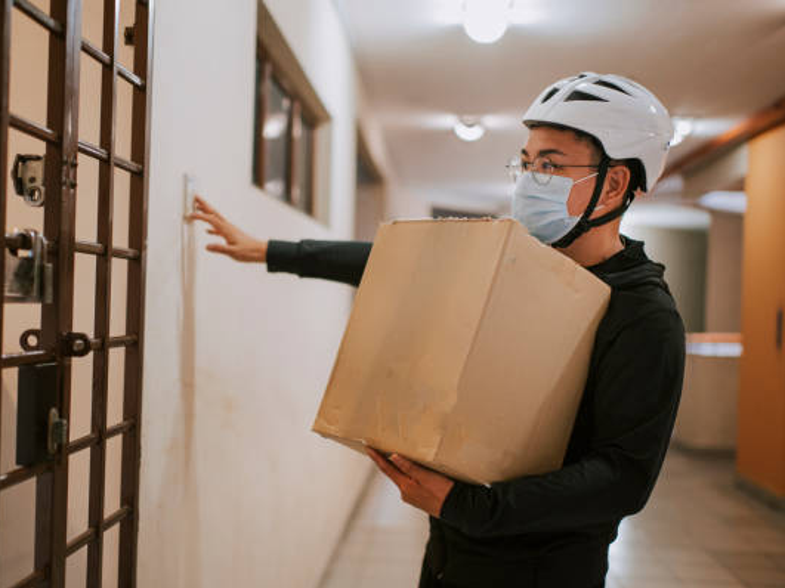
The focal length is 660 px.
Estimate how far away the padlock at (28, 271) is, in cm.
78.0
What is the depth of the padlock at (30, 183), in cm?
82.1
